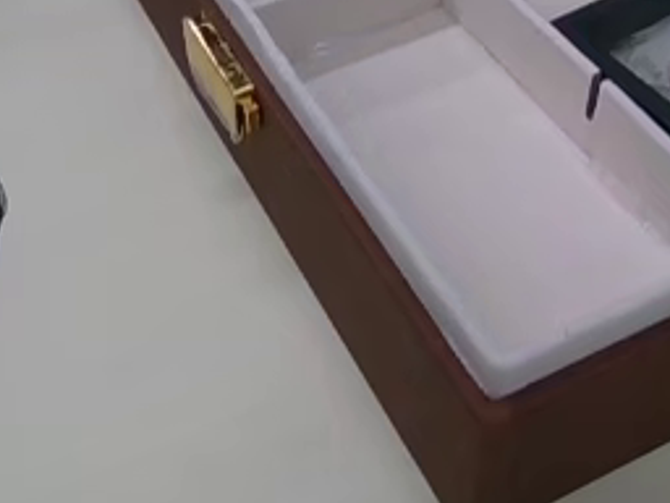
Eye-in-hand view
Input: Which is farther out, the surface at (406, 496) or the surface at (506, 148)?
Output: The surface at (506, 148)
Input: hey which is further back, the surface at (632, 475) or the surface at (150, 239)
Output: The surface at (150, 239)
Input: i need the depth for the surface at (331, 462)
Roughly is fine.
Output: 9 inches
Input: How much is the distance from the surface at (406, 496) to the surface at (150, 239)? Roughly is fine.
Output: 4 inches
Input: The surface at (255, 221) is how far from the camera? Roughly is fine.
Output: 11 inches
